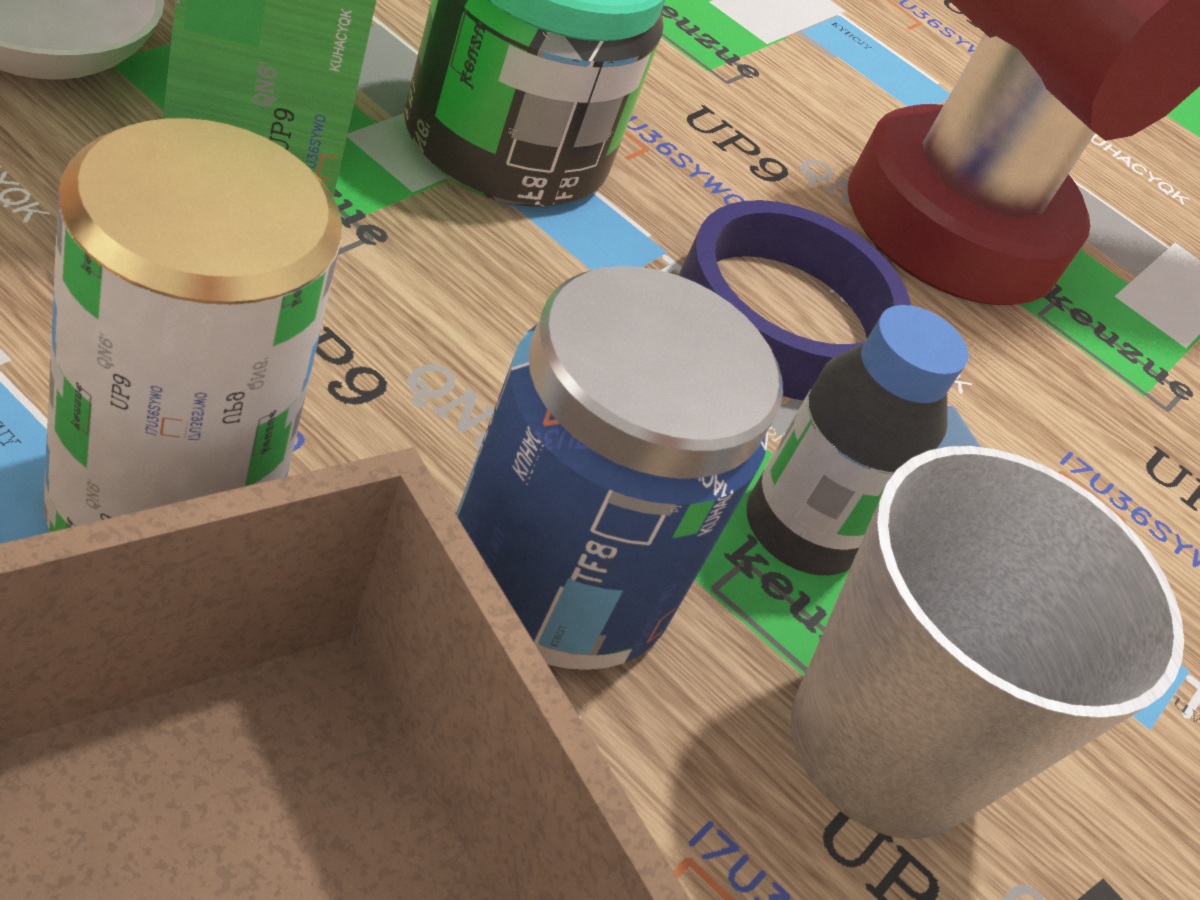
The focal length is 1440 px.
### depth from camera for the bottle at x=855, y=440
44.9 centimeters

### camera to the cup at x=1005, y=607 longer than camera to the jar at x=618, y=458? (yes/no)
yes

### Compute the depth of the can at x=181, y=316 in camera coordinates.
32.8 centimeters

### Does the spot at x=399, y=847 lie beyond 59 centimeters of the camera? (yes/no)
no

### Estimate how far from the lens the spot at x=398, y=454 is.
37.0 centimeters

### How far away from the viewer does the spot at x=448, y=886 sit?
37.3 centimeters

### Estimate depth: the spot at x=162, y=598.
35.2 centimeters

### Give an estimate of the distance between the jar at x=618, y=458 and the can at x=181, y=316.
11.3 centimeters

